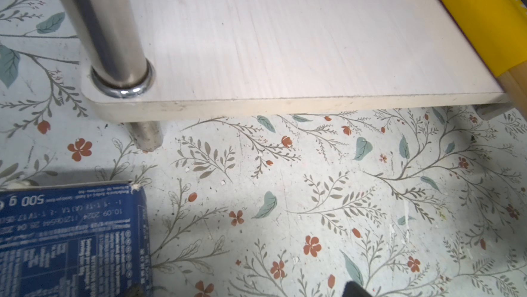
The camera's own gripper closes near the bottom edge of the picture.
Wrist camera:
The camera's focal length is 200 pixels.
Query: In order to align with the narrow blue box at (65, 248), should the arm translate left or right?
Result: left
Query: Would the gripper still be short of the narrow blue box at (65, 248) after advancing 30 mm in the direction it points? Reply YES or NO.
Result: NO
